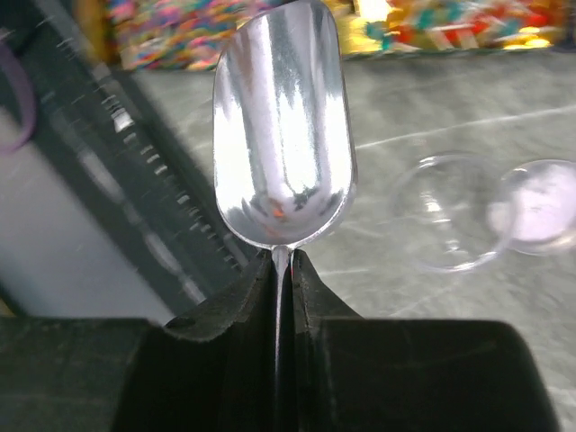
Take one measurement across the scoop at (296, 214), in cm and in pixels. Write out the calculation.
Actual size ≈ 4.5 cm
Endpoints: (227, 224), (347, 207)
Size in the image = √((347 - 227)² + (224 - 207)²) = 121 px
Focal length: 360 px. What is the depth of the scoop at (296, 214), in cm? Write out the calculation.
Distance = focal length · actual size / size in the image = 360 · 4.5 / 121 = 13.4 cm
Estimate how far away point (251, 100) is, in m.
0.138
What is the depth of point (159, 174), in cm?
37.4
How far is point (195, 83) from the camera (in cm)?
33.3
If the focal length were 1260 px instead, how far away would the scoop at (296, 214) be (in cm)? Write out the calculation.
Distance = focal length · actual size / size in the image = 1260 · 4.5 / 121 = 46.9 cm
